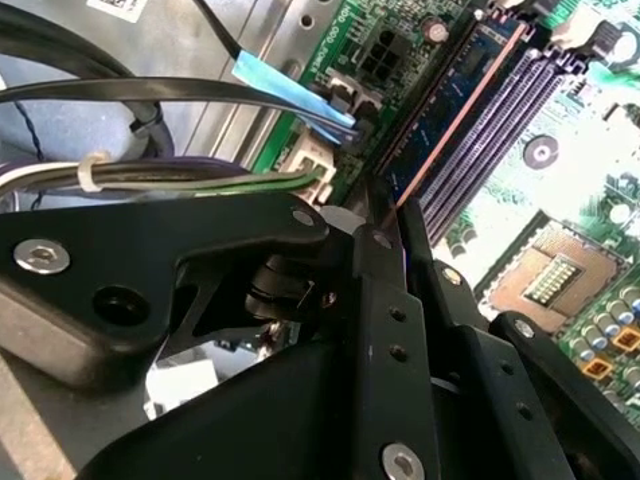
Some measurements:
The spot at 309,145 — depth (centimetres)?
The spot at 309,145 sits about 14.9 cm away.

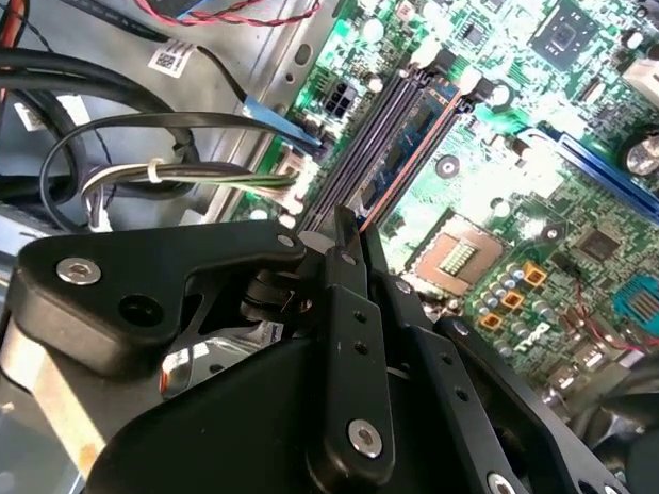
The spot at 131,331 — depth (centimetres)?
The spot at 131,331 sits about 6.4 cm away.

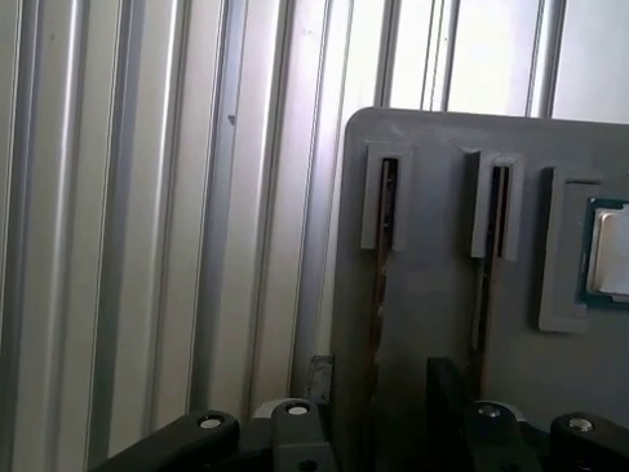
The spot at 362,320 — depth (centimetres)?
The spot at 362,320 sits about 19.1 cm away.

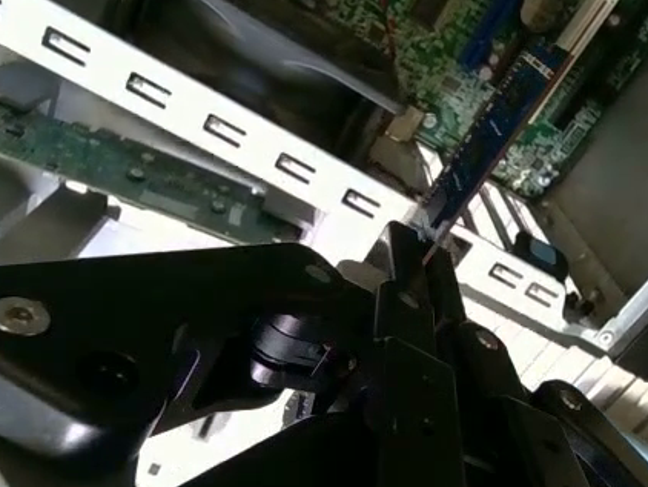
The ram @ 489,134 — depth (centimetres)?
The ram @ 489,134 sits about 14.3 cm away.

